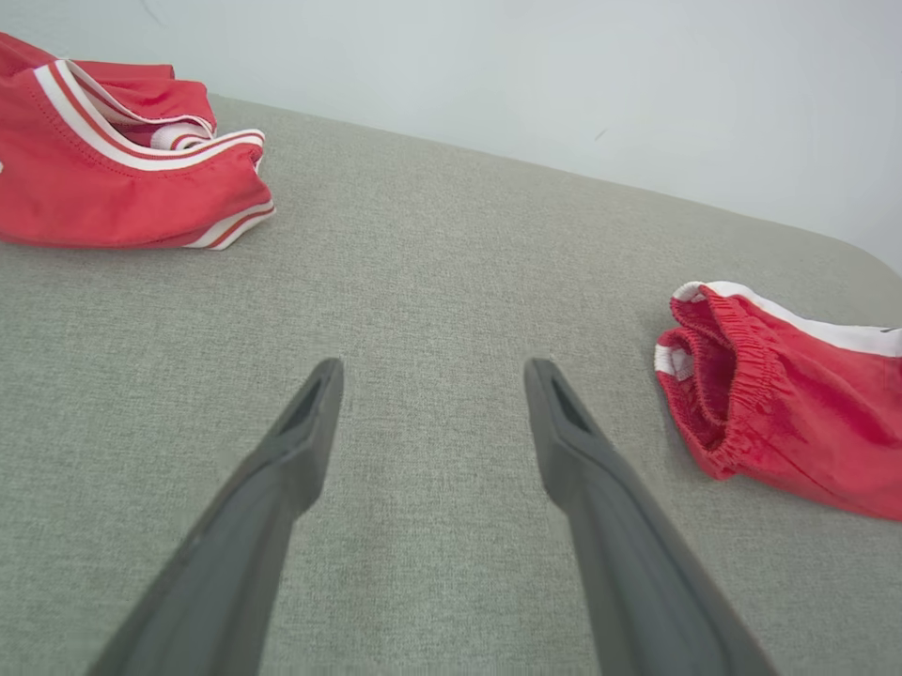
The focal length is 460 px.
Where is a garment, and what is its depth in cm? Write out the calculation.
Position in the image: (5, 142)
Edges: (49, 245), (51, 57)
Apparent size = √((51 − 49)² + (245 − 57)²) = 188 px
Real size ≈ 8.8 cm
Depth = focal length × real size ÷ apparent size = 460 × 8.8 ÷ 188 = 21.5 cm
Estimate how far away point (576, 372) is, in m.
0.259
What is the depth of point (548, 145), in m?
0.625
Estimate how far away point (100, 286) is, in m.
0.223
